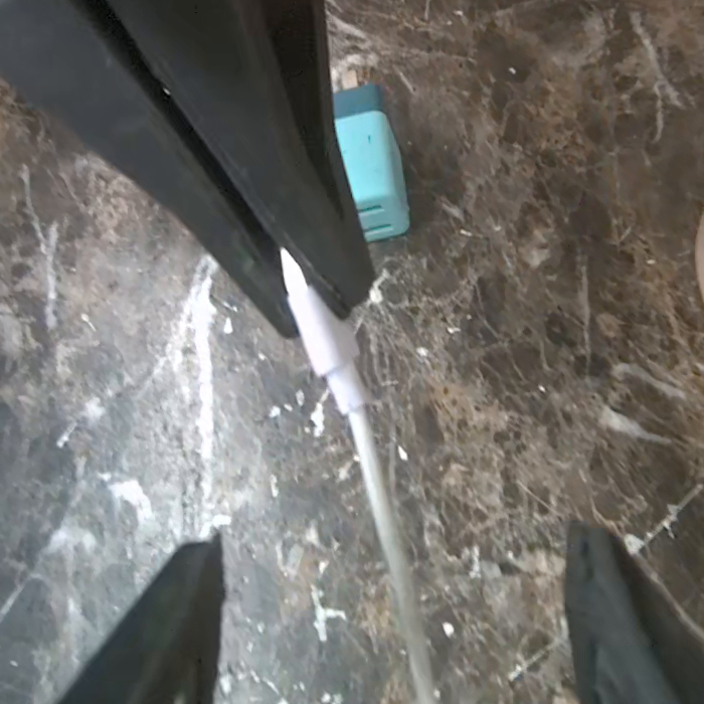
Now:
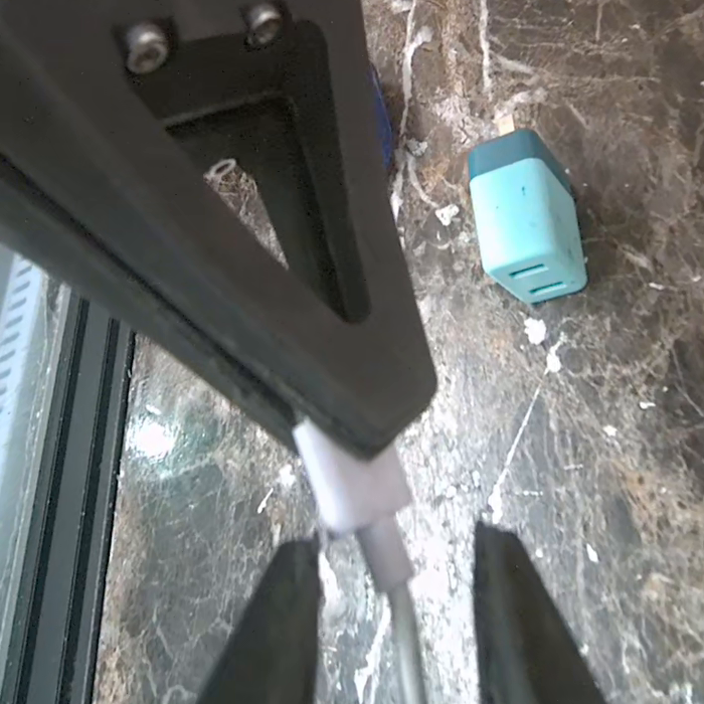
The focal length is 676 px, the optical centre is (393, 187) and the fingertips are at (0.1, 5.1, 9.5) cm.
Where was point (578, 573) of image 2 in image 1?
[391, 471]
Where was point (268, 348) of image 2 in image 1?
[308, 224]
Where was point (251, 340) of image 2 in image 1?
[296, 216]
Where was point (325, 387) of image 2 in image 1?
[336, 261]
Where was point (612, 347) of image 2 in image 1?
[428, 282]
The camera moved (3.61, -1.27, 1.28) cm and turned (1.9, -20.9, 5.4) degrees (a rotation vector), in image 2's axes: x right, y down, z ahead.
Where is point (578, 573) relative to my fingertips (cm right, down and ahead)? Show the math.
Same point in image 1: (391, 471)
Lens distortion: small
Without the rotation = (391, 471) rotated by (-1.9, 20.9, -5.4) degrees = (682, 508)
Shift in x = 682 - 578 = 104 px
Pixels from centre = 682 - 393 = 289 px
Depth = (focal length * move right - pixels from centre * move ahead) / shift = (676 * 3.61 - 289 * 1.28) / 104 = (2440.36 - 369.92) / 104 = 2070.44 / 104 = 19.9 cm
Right of the camera ~ 5.4 cm
Down from the camera ~ 10.6 cm
From the fingertips = (right, down, depth) - fingertips = (5.4, 10.6, 19.9) - (0.1, 5.1, 9.5) = (5.3, 5.5, 10.4) cm
Would closing now pinch that exact spot? no
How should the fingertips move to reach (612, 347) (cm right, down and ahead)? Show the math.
Same point in image 1: (428, 282)
Lens distortion: small
Without the rotation = (428, 282) rotated by (-1.9, 20.9, -5.4) degrees = (704, 299)
Shift in x = 704 - 612 = 92 px
Pixels from centre = 704 - 393 = 311 px
Depth = (focal length * move right - pixels from centre * move ahead) / shift = (676 * 3.61 - 311 * 1.28) / 92 = (2440.36 - 398.08) / 92 = 2042.28 / 92 = 22.2 cm
Right of the camera ~ 7.2 cm
Down from the camera ~ 4.9 cm
From the fingertips = (right, down, depth) - fingertips = (7.2, 4.9, 22.2) - (0.1, 5.1, 9.5) = (7.1, -0.2, 12.7) cm
Would closing now pinch that exact spot? no
